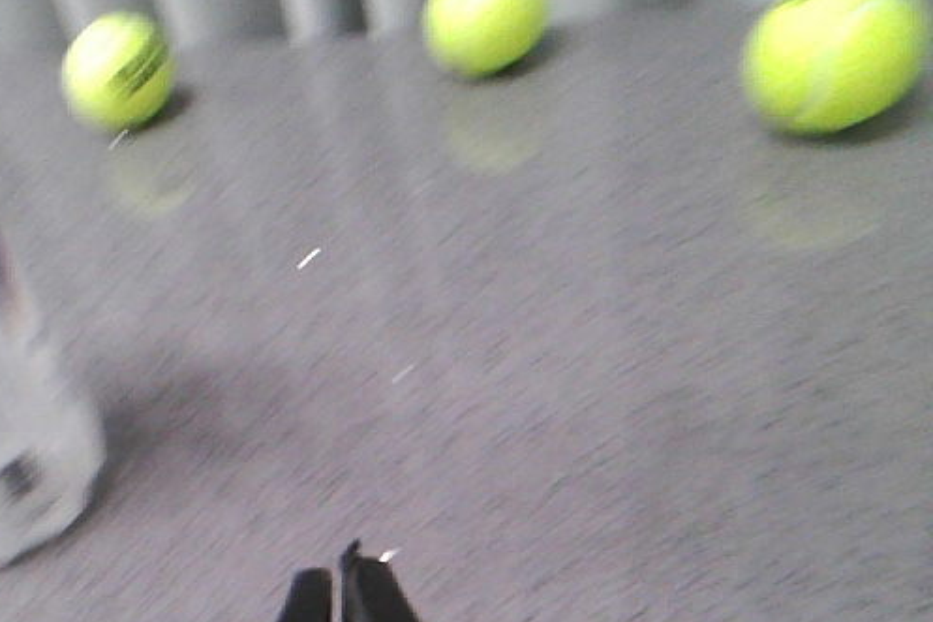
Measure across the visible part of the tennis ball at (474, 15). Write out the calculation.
Actual size ≈ 7.0 cm
Opposite edges: (423, 15), (547, 15)
Size in the image = 547 − 423 = 124 px
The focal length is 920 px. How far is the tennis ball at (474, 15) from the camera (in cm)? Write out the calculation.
Depth = focal length × actual size / size in the image = 920 × 7.0 / 124 = 51.9 cm
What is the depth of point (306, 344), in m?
0.391
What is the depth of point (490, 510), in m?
0.296
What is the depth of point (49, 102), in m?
0.713
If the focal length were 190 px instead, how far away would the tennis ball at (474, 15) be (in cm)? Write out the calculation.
Depth = focal length × actual size / size in the image = 190 × 7.0 / 124 = 10.7 cm
